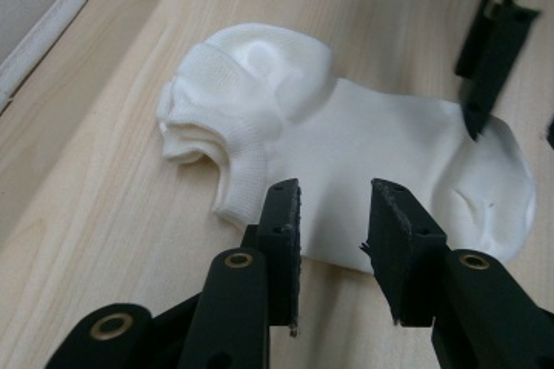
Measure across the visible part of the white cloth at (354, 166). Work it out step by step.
Physical size ≈ 15.6 cm
Opposite edges: (168, 84), (524, 242)
Size in the image = √((524 - 168)² + (242 - 84)²) = 389 px
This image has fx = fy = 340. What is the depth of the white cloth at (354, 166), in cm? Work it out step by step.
Depth = focal length · physical size / size in the image = 340 · 15.6 / 389 = 13.6 cm
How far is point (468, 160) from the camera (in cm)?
13.2
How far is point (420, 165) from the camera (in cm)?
13.1
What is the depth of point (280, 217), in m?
0.078
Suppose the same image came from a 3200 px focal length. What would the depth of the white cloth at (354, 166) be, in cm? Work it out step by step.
Depth = focal length · physical size / size in the image = 3200 · 15.6 / 389 = 128.3 cm
